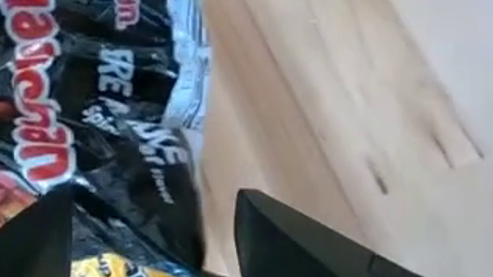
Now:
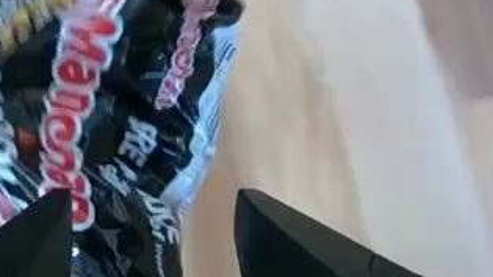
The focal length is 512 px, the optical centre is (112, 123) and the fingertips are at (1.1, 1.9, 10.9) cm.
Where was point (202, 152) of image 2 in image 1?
[194, 58]
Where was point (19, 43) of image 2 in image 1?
out of view
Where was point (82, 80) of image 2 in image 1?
[40, 30]
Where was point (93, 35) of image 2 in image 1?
out of view
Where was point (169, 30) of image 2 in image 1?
out of view
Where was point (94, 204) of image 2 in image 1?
[76, 149]
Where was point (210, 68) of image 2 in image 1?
out of view
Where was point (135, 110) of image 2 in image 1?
[104, 39]
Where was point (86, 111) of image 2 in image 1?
[50, 60]
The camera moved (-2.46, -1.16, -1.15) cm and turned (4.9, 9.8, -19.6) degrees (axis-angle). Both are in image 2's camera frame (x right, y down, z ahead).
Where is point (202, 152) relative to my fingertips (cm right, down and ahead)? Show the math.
Same point in image 1: (194, 58)
Lens distortion: small
Without the rotation = (194, 58) rotated by (-4.9, -9.8, 19.6) degrees = (116, 118)
Disparity in x = 116 - 202 = -86 px
Pixels from centre = 116 - 112 = 4 px
Depth = (focal length · move right - pixels from centre · move ahead) / disparity = (512 · (-2.46) - 4 · (-1.15)) / (-86) = (-1259.52 - (-4.6)) / (-86) = -1254.92 / (-86) = 14.6 cm
Right of the camera = (x - centre x) · depth / focal length = (202 - 112) · 14.6 / 512 = 2.6 cm
Down from the camera = (y - centre y) · depth / focal length = (152 - 123) · 14.6 / 512 = 0.8 cm
From the fingertips = (right, down, depth) - fingertips = (2.6, 0.8, 14.6) - (1.1, 1.9, 10.9) = (1.5, -1.1, 3.7) cm
Would closing now pinch that exact spot? no
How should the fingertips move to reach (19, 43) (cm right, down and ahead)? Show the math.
Same point in image 1: out of view, so can't triangulate
Depth ≈ 15.1 cm
Right of the camera = (x - centre x) · depth / focal length = (19 - 112) · 15.1 / 512 = -2.7 cm
Down from the camera = (y - centre y) · depth / focal length = (43 - 123) · 15.1 / 512 = -2.4 cm
From the fingertips = (right, down, depth) - fingertips = (-2.7, -2.4, 15.1) - (1.1, 1.9, 10.9) = (-3.8, -4.3, 4.2) cm
Would closing now pinch that exact spot? no
